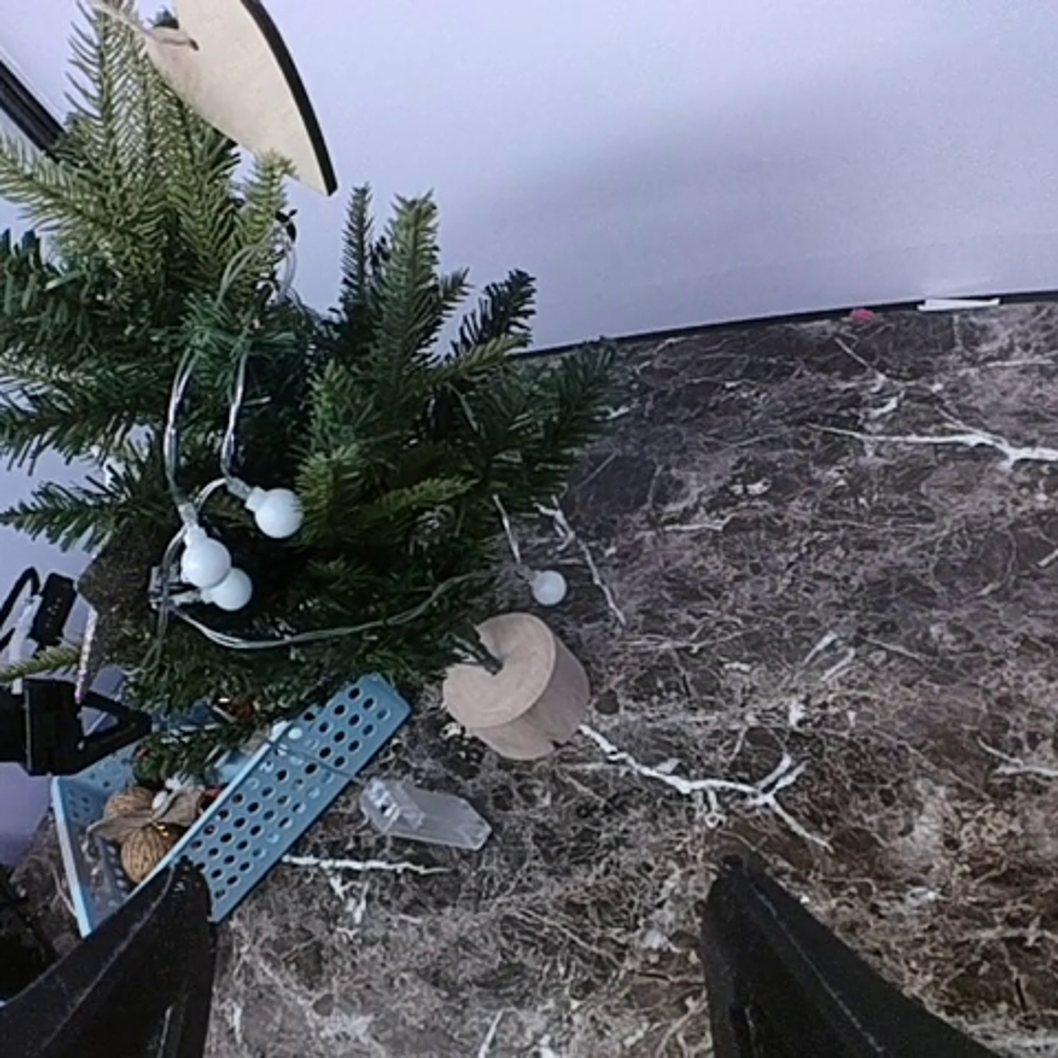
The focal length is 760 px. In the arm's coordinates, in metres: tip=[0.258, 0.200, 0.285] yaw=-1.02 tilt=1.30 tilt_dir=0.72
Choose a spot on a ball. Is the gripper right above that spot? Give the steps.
Ball: at (547, 585)
Spot straight below the gripper: (791, 1037)
Gap right in the picture ≈ -0.090 m
Gap up in the picture ≈ 0.304 m
Picture right, in the arm's axes = (cos(yaw), sin(yaw)) = (cos(-1.02), sin(-1.02)) = (0.523, -0.852)
Picture up, in the arm's axes = (-sin(yaw), cos(yaw)) = (0.852, 0.523)
Move = gap right · picture right + gap up · picture up = -0.090 · (0.523, -0.852) + 0.304 · (0.852, 0.523) = (0.212, 0.236) m
Goal = tip + move = (0.258, 0.200) + (0.212, 0.236) = (0.470, 0.436) m
Distance to move = √(0.212² + 0.236²) = 0.317 m
Lined up (within 0.02 m)? 0.317 ≥ 0.02, so no
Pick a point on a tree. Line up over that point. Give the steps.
Tree: at (336, 386)
Spot straight below the gripper: (791, 1037)
Gap right in the picture ≈ -0.047 m
Gap up in the picture ≈ 0.170 m
Picture right, in the arm's axes = (cos(yaw), sin(yaw)) = (cos(-1.02), sin(-1.02)) = (0.523, -0.852)
Picture up, in the arm's axes = (-sin(yaw), cos(yaw)) = (0.852, 0.523)
Move = gap right · picture right + gap up · picture up = -0.047 · (0.523, -0.852) + 0.170 · (0.852, 0.523) = (0.120, 0.129) m
Goal = tip + move = (0.258, 0.200) + (0.120, 0.129) = (0.378, 0.329) m
Distance to move = √(0.120² + 0.129²) = 0.176 m
Lined up to begin with (within 0.02 m)? 0.176 ≥ 0.02, so no
